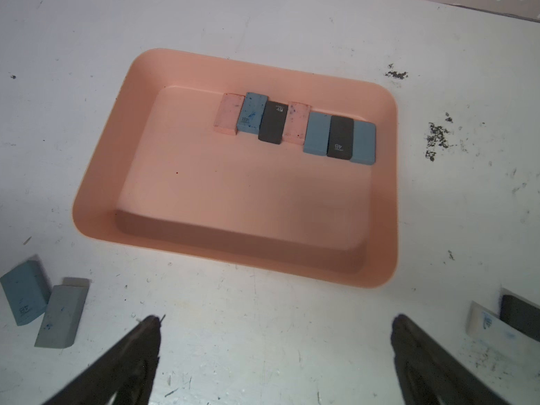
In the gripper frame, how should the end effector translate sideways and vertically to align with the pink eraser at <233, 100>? Move the gripper 2.0 inches left and 2.3 inches up.
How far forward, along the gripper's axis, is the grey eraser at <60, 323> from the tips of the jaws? I'd say 2.6 inches.
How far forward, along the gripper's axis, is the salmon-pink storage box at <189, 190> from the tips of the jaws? I'd say 6.0 inches.
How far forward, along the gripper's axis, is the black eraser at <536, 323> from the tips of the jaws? I'd say 3.1 inches.
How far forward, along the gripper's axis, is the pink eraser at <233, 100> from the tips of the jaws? I'd say 8.5 inches.
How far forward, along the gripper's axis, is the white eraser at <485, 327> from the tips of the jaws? I'd say 2.9 inches.
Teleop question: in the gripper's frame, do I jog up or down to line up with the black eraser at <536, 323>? Shift down.
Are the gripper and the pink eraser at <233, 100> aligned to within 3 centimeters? No.
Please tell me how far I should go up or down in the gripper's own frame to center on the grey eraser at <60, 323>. The up/down move of the end effector in its own frame that lines it up with the grey eraser at <60, 323> is 3.5 inches down.
